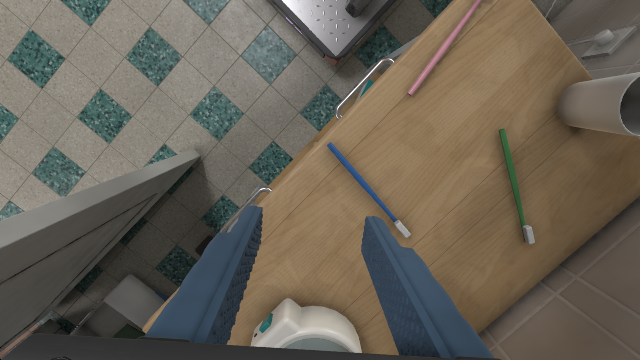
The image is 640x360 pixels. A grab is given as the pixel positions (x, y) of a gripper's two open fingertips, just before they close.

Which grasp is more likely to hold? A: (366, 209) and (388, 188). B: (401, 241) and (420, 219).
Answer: A

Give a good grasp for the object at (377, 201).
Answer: [[359, 196], [377, 181]]

